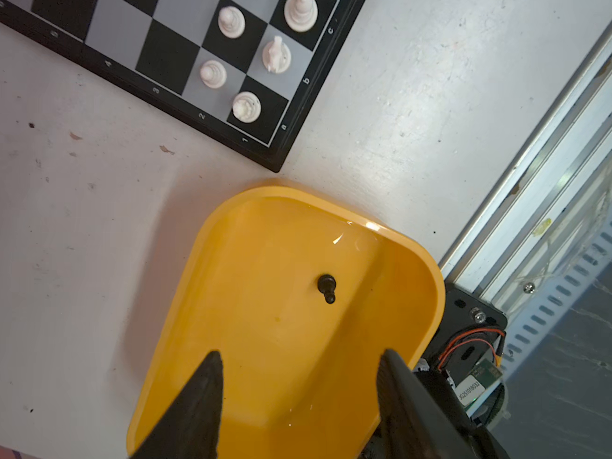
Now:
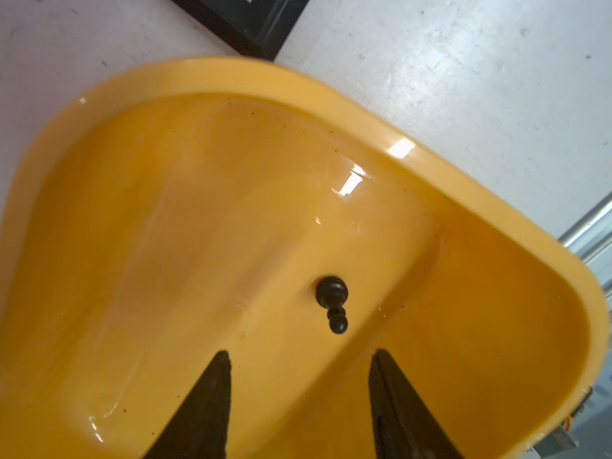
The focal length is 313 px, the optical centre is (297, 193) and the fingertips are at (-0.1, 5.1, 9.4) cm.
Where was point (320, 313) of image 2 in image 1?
[321, 295]
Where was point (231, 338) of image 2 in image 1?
[272, 322]
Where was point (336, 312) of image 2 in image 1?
[328, 292]
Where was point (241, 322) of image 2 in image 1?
[276, 310]
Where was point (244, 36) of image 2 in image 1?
[267, 161]
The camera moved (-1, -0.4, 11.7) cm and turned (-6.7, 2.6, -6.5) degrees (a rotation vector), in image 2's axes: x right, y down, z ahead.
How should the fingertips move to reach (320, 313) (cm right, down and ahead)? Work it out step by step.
Match in image 1: (321, 295)
Lens distortion: small
With the camera's turn undone = (321, 295) rotated by (6.7, -2.6, 6.5) degrees = (297, 257)
Shift in y = 257 - 313 = -56 px
Pixels from centre = 257 - 193 = 64 px
Depth = (focal length × move down - pixels from centre × move ahead) / shift = (313 × (-0.4) - 64 × 11.7) / (-56) = (-125.2 - 748.8) / (-56) = -874 / (-56) = 15.6 cm
Right of the camera ≈ 1.2 cm
Down from the camera ≈ 5.6 cm
From the fingertips = (right, down, depth) - fingertips = (1.2, 5.6, 15.6) - (-0.1, 5.1, 9.4) = (1.3, 0.5, 6.2) cm
Between the fingers? no
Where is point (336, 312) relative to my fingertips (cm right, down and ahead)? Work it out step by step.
Match in image 1: (328, 292)
Lens distortion: small, but non-square pixels can throw off triangulation
Estimated depth ≈ 13.7 cm
Right of the camera ≈ 1.7 cm
Down from the camera ≈ 4.9 cm
From the fingertips = (right, down, depth) - fingertips = (1.7, 4.9, 13.7) - (-0.1, 5.1, 9.4) = (1.8, -0.2, 4.3) cm
Between the fingers? no
